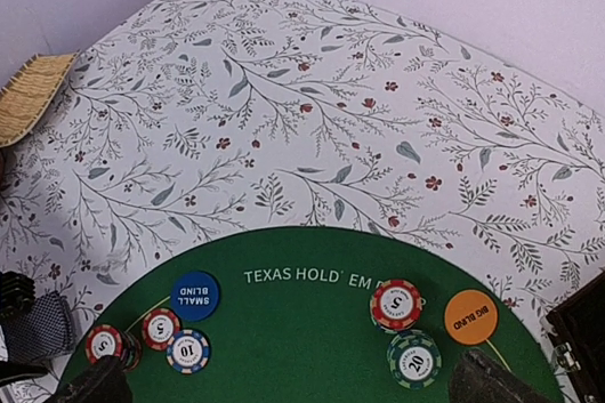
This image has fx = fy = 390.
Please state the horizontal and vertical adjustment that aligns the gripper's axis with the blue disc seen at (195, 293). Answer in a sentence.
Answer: The in-plane displacement from the gripper axis to the blue disc seen at (195, 293) amounts to 8 centimetres left and 15 centimetres down.
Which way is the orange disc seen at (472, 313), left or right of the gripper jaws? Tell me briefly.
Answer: Should be right.
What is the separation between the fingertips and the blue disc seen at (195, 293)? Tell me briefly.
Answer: My estimate: 27 centimetres.
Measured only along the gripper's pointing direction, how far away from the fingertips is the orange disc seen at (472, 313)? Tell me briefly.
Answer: About 15 centimetres along the axis.
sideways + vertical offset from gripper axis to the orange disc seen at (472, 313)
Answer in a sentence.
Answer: The gripper should go 16 centimetres right and 14 centimetres down.
